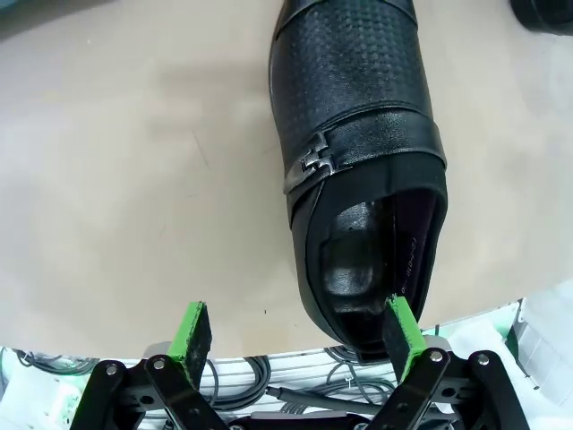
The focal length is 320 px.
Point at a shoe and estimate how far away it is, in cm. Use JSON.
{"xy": [358, 134], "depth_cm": 13.9}
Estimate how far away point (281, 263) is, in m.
0.25
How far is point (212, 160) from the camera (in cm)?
21.4
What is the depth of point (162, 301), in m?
0.25
